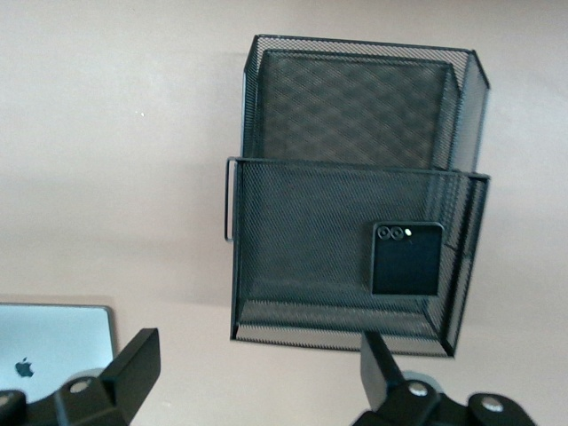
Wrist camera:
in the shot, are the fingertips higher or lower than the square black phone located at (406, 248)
In the shot, the fingertips appear lower than the square black phone located at (406, 248).
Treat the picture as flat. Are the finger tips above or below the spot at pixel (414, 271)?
In the picture, the finger tips are below the spot at pixel (414, 271).
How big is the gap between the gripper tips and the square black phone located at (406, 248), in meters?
The gap is 0.236 m.
